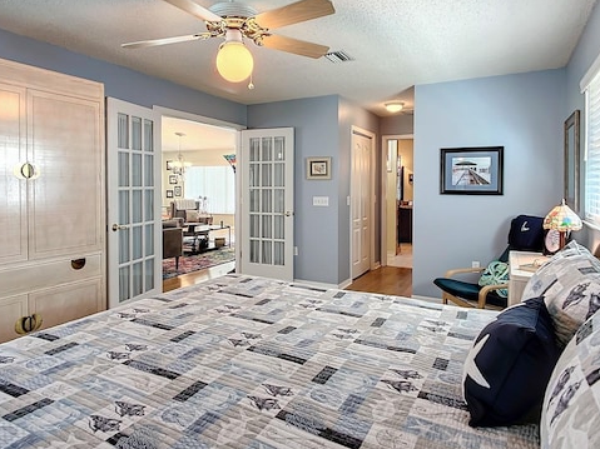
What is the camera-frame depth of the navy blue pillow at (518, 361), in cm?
112.3
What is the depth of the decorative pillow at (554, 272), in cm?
166.1
